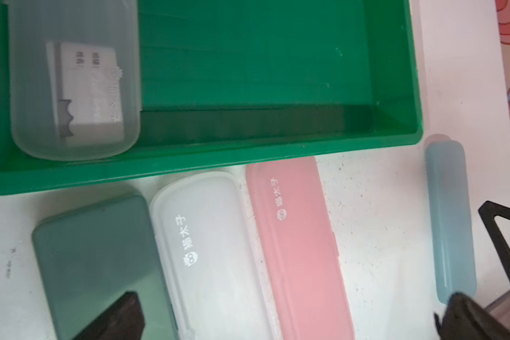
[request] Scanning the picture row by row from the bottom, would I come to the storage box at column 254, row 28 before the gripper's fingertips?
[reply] No.
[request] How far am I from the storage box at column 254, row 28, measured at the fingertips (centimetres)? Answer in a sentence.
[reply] The gap from the gripper tips to the storage box at column 254, row 28 is around 26.4 centimetres.
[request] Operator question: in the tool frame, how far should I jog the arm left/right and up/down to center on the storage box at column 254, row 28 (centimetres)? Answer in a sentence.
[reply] To line the gripper up with the storage box at column 254, row 28 in its own frame, it should move 3.6 centimetres left and 3.5 centimetres up.
